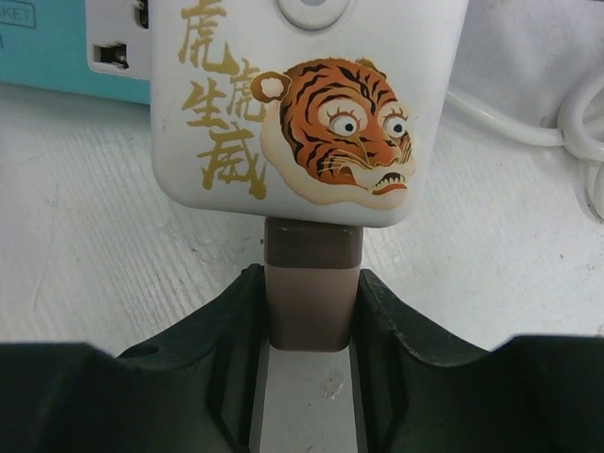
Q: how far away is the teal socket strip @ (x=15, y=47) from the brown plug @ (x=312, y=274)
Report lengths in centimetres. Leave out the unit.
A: 12.3
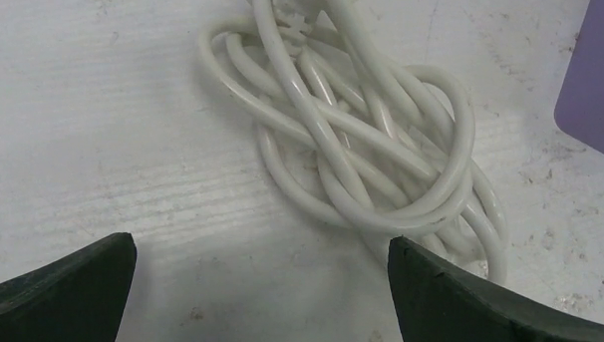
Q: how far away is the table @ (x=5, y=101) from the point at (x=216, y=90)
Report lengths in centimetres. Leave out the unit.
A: 8.6
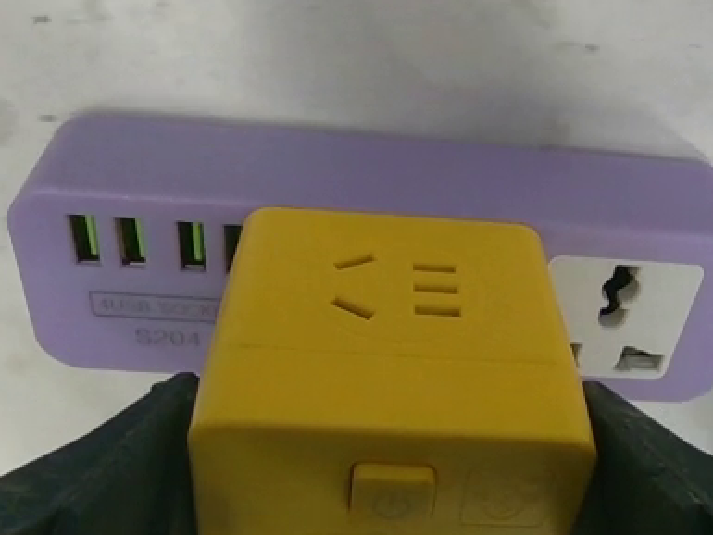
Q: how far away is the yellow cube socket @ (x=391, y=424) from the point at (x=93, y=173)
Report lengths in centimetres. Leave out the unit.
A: 9.0
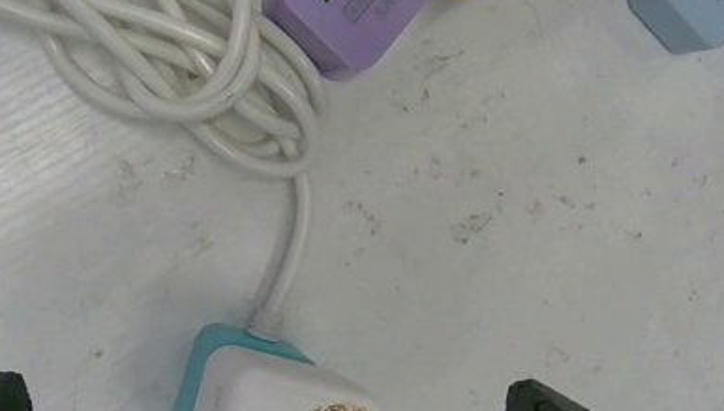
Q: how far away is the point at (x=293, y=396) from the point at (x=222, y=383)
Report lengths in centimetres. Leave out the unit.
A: 2.4
